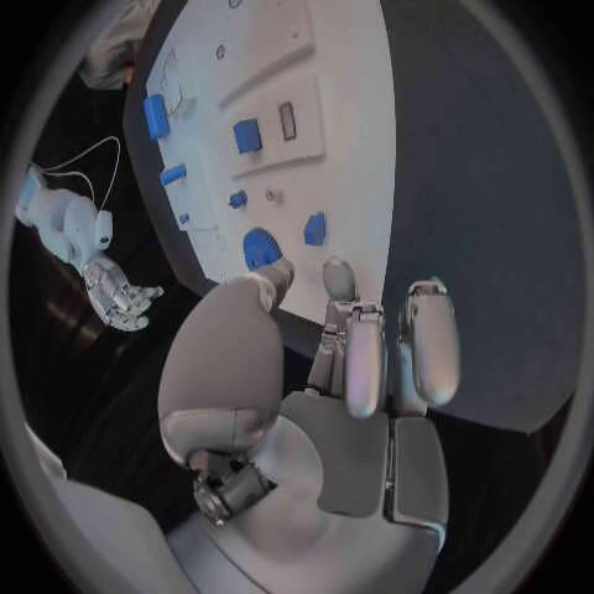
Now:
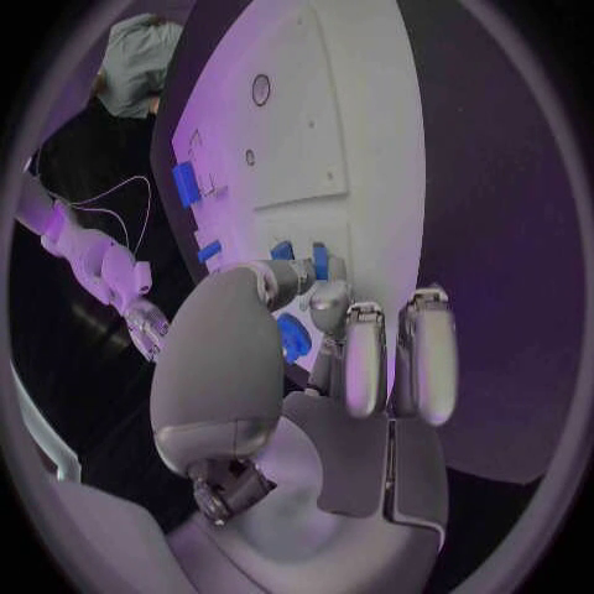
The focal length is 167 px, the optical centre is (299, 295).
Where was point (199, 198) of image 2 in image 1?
[168, 129]
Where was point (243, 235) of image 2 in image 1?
[208, 146]
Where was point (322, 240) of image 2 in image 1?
[290, 100]
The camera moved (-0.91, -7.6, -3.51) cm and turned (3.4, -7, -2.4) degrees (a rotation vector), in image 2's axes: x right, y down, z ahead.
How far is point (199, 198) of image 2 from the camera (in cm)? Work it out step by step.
In image 1: (168, 129)
Lens distortion: too large to triangulate
Depth ≈ 23.4 cm
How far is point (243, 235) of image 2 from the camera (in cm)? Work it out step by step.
In image 1: (208, 146)
Lens distortion: too large to triangulate
Depth ≈ 20.8 cm
